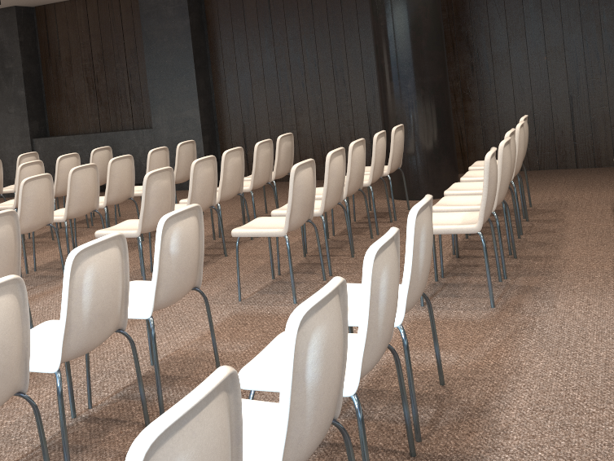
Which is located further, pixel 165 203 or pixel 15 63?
pixel 15 63

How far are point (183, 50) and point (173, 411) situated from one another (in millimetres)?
9372

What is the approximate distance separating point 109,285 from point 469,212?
8.44 feet

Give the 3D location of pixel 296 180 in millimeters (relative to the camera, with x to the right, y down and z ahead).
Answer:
(-72, -329, 4726)

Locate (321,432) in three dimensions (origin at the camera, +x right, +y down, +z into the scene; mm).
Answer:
(34, 510, 1976)

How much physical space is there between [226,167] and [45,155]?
6.35m

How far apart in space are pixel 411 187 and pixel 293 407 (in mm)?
6227

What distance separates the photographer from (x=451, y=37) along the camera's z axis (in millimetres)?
9026

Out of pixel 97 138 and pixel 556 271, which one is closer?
pixel 556 271

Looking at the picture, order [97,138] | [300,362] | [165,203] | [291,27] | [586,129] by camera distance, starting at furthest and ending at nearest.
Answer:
1. [97,138]
2. [291,27]
3. [586,129]
4. [165,203]
5. [300,362]

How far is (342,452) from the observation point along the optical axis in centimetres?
296

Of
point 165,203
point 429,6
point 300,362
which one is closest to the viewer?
point 300,362

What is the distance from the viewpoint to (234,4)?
32.9 feet

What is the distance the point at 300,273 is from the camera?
551cm

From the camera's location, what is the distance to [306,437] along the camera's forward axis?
6.25 ft

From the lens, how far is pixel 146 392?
3.68m

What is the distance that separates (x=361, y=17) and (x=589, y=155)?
11.1 feet

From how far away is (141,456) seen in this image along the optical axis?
1.23 meters

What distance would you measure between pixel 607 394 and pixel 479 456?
0.74 metres

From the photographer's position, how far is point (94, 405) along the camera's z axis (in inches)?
141

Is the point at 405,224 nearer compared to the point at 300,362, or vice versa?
the point at 300,362

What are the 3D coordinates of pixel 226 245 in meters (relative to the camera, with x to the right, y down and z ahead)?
(-0.74, 0.13, 6.68)

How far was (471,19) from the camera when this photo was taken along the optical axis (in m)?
8.88
